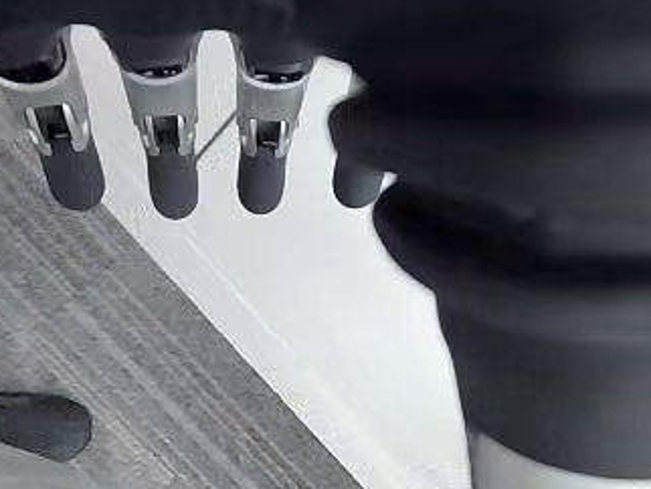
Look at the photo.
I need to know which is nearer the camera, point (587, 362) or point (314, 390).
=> point (587, 362)
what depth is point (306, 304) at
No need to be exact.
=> 58 cm
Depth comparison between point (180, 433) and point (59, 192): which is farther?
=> point (180, 433)
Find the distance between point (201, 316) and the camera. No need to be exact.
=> 67 cm
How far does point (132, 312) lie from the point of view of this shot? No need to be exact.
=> 64 cm
